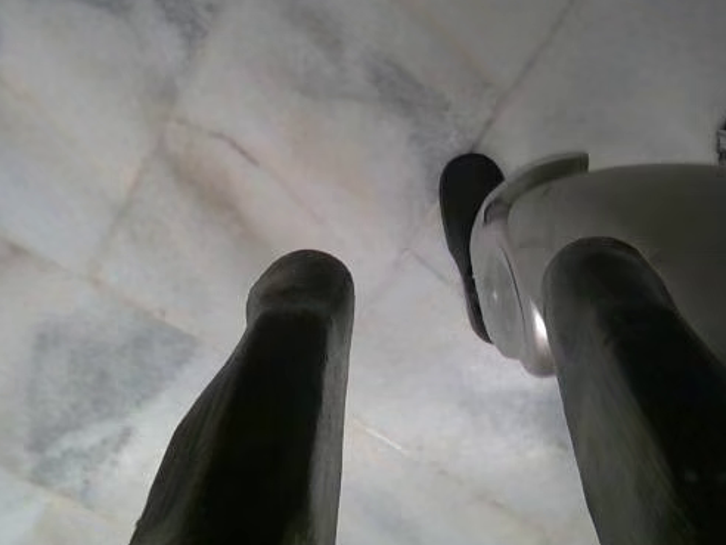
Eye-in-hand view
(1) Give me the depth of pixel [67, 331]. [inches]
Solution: 25.1
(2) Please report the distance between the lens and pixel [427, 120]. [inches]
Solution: 21.8
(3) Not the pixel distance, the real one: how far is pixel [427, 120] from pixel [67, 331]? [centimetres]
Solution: 42.3
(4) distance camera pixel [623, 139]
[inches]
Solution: 21.3
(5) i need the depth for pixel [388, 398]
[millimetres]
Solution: 618
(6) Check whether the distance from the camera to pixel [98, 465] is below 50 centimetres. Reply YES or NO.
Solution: NO
